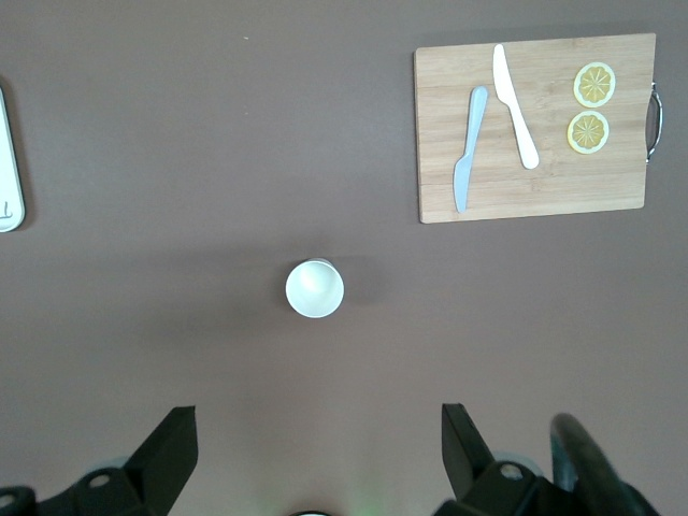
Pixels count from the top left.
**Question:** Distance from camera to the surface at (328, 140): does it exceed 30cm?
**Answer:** Yes

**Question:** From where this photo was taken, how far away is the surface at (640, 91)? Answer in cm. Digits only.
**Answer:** 58.1

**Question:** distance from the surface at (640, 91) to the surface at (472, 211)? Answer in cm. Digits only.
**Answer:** 28.6

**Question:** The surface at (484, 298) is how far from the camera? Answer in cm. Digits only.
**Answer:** 64.2

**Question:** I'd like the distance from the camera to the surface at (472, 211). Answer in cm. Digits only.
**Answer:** 60.6

